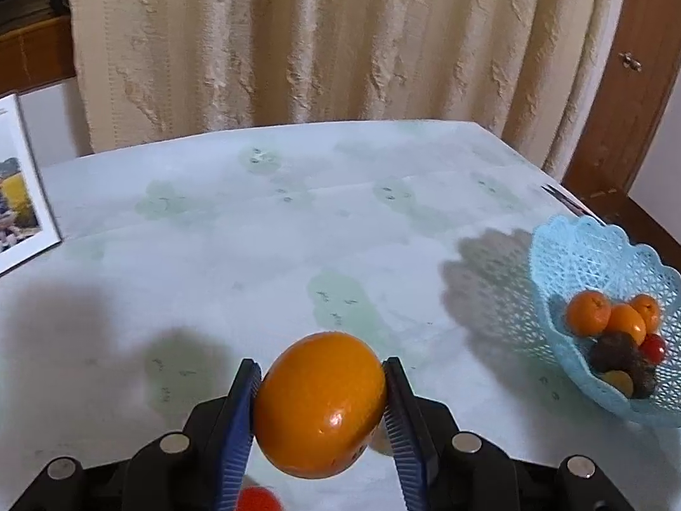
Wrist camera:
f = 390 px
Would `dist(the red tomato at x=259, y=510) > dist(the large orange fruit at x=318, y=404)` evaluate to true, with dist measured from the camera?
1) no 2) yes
2
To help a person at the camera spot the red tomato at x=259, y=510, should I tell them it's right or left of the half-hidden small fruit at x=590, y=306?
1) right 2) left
2
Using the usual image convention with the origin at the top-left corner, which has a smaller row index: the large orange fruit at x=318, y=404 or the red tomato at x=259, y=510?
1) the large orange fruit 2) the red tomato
1
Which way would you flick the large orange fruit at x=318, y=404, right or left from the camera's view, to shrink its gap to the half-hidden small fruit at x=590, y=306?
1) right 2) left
1
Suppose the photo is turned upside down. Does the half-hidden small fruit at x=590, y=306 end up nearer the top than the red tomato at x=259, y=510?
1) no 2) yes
1
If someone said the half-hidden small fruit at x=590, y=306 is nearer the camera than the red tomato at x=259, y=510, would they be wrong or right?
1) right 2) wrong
2
